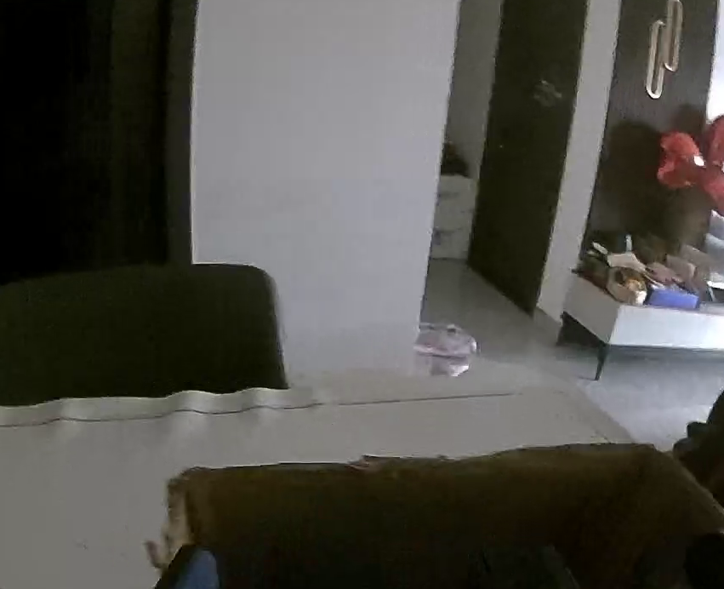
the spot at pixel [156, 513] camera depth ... 35 centimetres.
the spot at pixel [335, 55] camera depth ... 113 centimetres.
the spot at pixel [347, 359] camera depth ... 144 centimetres.
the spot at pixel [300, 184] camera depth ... 122 centimetres.
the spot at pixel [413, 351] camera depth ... 149 centimetres.
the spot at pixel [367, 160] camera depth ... 124 centimetres.
